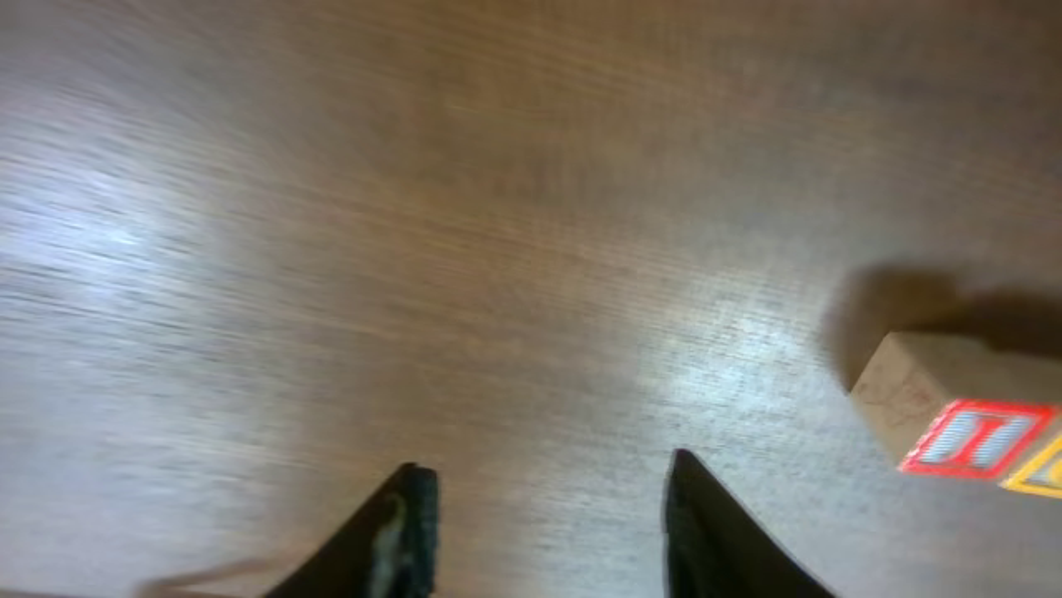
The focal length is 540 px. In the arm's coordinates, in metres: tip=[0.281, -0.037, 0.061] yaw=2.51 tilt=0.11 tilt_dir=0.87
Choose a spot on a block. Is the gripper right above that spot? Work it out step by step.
Block: at (956, 401)
Going straight down, the gripper lands at: (530, 281)
Gap right in the picture ≈ 0.113 m
Gap up in the picture ≈ -0.018 m
Picture right, in the arm's axes = (cos(yaw), sin(yaw)) = (cos(2.51), sin(2.51)) = (-0.807, 0.590)
Picture up, in the arm's axes = (-sin(yaw), cos(yaw)) = (-0.590, -0.807)
Move = gap right × picture right + gap up × picture up = 0.113 × (-0.807, 0.590) + (-0.018) × (-0.590, -0.807) = (-0.081, 0.081) m
Target = tip + move = (0.281, -0.037) + (-0.081, 0.081) = (0.200, 0.044) m
Distance to move = √((-0.081)² + 0.081²) = 0.115 m
Lined up (within 0.02 m)? 0.115 ≥ 0.02, so no
